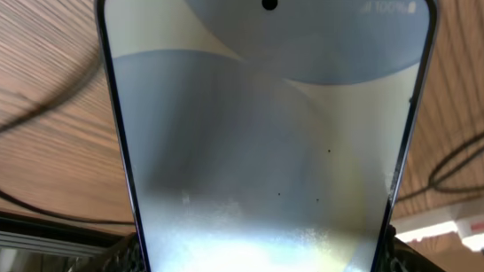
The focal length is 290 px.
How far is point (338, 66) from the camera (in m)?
0.065
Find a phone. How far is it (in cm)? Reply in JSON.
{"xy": [265, 77], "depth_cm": 6.6}
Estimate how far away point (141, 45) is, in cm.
6.3
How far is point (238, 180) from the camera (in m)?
0.077
